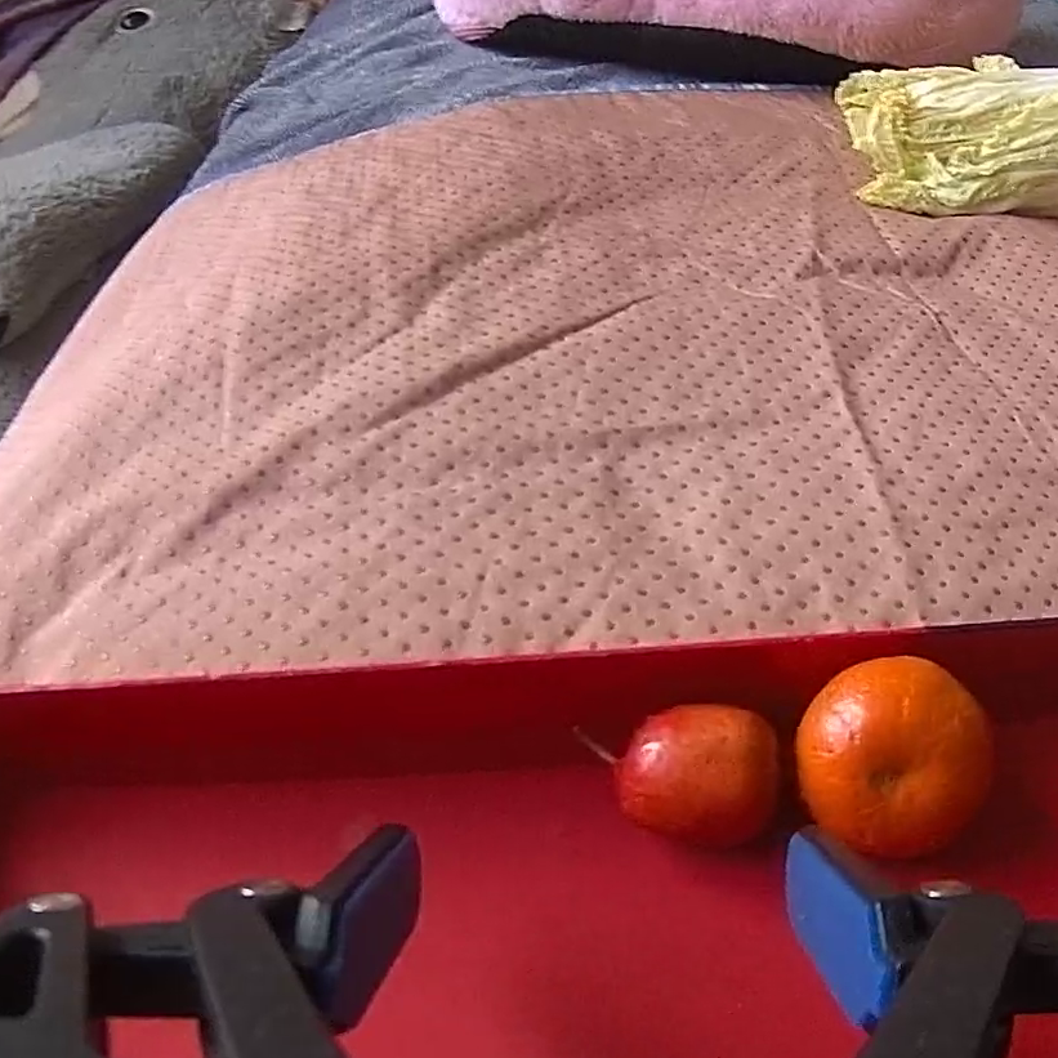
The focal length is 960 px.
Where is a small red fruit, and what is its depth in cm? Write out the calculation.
Location: (702, 773)
Edges: (614, 777), (785, 777)
Size in pixels = 785 - 614 = 171 px
True size ≈ 3.4 cm
Distance = focal length * true size / size in pixels = 960 * 3.4 / 171 = 19.1 cm
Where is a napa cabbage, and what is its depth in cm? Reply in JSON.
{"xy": [1053, 141], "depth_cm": 36.1}
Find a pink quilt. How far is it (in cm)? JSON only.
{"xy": [592, 401], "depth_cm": 29.2}
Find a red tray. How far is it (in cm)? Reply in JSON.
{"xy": [230, 710], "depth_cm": 19.0}
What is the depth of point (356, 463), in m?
0.268
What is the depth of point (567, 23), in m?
0.470
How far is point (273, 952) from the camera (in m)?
0.086
